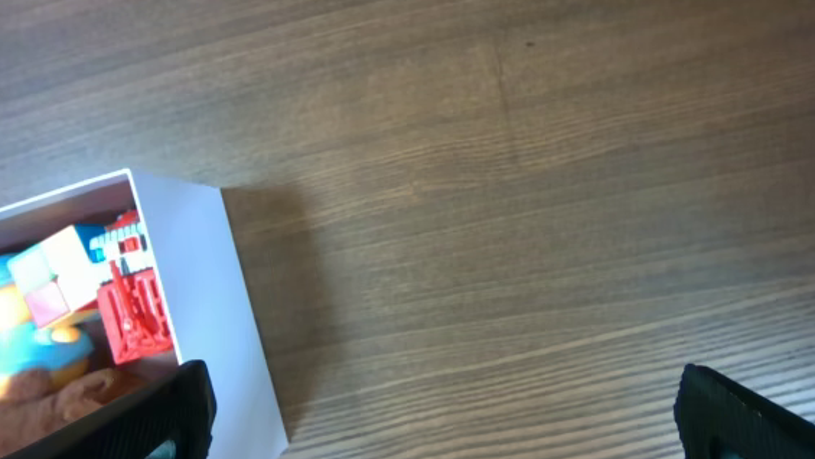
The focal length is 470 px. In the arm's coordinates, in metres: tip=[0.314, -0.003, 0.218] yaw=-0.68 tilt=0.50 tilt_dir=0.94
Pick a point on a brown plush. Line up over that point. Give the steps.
Brown plush: at (31, 412)
Spot straight below the gripper: (459, 288)
Gap right in the image ≈ -0.254 m
Gap up in the image ≈ -0.071 m
Image right, in the arm's axes = (cos(yaw), sin(yaw)) = (cos(-0.68), sin(-0.68)) = (0.778, -0.629)
Image up, in the arm's axes = (-sin(yaw), cos(yaw)) = (0.629, 0.778)
Move = gap right × image right + gap up × image up = -0.254 × (0.778, -0.629) + (-0.071) × (0.629, 0.778) = (-0.242, 0.105) m
New position = tip + move = (0.314, -0.003) + (-0.242, 0.105) = (0.072, 0.102) m
Distance to move = √((-0.242)² + 0.105²) = 0.264 m
Lined up to begin with (within 0.02 m)? 0.264 ≥ 0.02, so no
